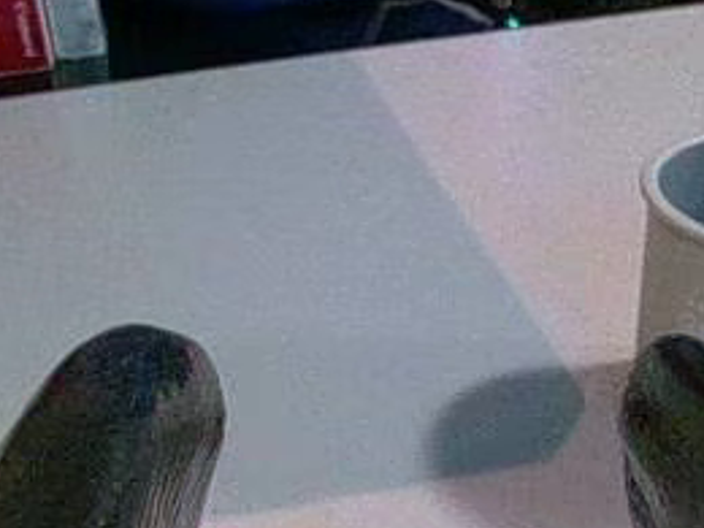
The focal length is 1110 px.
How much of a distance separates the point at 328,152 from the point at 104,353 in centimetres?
44.9

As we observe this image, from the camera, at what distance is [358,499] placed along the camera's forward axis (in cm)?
32.0

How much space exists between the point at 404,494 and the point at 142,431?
252 mm

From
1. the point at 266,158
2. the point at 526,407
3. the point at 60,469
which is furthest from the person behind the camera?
the point at 266,158

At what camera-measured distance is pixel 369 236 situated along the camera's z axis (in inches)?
18.15

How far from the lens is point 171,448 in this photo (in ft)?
0.272

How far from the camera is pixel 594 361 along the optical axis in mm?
371

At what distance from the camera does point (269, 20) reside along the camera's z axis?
753 millimetres

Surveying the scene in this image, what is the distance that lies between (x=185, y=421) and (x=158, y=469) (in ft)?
0.036

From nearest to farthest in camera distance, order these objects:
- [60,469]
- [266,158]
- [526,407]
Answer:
[60,469], [526,407], [266,158]

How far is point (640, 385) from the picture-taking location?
10.3 cm

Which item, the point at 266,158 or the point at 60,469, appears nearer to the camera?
the point at 60,469

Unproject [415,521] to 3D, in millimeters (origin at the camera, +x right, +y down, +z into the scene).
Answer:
(18, 73, 311)

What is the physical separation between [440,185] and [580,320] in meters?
0.126

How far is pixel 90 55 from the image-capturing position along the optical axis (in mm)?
699

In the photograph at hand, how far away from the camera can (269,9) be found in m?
0.758

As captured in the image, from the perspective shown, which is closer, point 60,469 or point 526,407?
point 60,469

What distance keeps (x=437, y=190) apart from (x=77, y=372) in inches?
16.23

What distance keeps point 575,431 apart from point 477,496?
4.2 centimetres

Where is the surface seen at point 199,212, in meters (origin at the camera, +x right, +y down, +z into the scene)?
(-0.068, -0.022, 0.489)

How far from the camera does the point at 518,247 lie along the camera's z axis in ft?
1.452

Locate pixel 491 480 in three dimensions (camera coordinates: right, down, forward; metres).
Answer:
(0.041, 0.064, 0.323)
